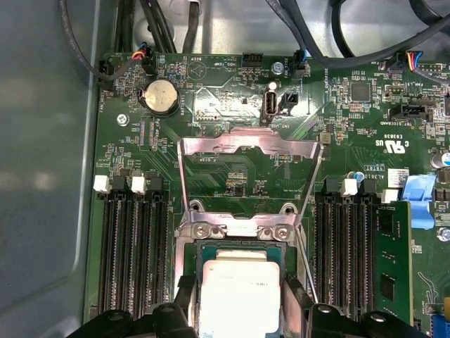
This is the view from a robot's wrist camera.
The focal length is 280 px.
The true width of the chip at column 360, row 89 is 1 cm.
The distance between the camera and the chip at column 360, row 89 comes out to 17 cm.
